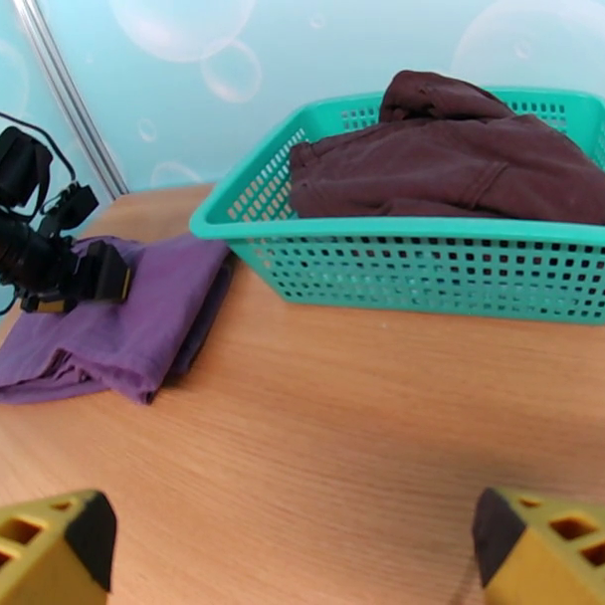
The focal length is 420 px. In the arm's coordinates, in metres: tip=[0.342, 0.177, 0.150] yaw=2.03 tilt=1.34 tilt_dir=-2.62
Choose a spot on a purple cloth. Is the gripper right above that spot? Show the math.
Purple cloth: at (123, 347)
Where the gripper would land: (372, 597)
Gap right in the image ~ -0.184 m
Gap up in the image ~ 0.200 m
Image right, in the arm's axes = (cos(yaw), sin(yaw)) = (cos(2.03), sin(2.03)) = (-0.443, 0.896)
Image up, in the arm's axes = (-sin(yaw), cos(yaw)) = (-0.896, -0.443)
Move = gap right * image right + gap up * image up = -0.184 * (-0.443, 0.896) + 0.200 * (-0.896, -0.443) = (-0.098, -0.253) m
Target = tip + move = (0.342, 0.177) + (-0.098, -0.253) = (0.244, -0.076) m
Distance to move = sqrt((-0.098)**2 + (-0.253)**2) = 0.271 m
Lined up (within 0.02 m)? 0.271 >= 0.02, so no
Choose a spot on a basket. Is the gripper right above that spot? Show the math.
Basket: at (494, 268)
Where the gripper would land: (372, 597)
Gap right in the image ~ 0.103 m
Gap up in the image ~ 0.154 m
Image right, in the arm's axes = (cos(yaw), sin(yaw)) = (cos(2.03), sin(2.03)) = (-0.443, 0.896)
Image up, in the arm's axes = (-sin(yaw), cos(yaw)) = (-0.896, -0.443)
Move = gap right * image right + gap up * image up = 0.103 * (-0.443, 0.896) + 0.154 * (-0.896, -0.443) = (-0.184, 0.024) m
Target = tip + move = (0.342, 0.177) + (-0.184, 0.024) = (0.158, 0.201) m
Distance to move = sqrt((-0.184)**2 + 0.024**2) = 0.186 m
Lined up (within 0.02 m)? 0.186 >= 0.02, so no
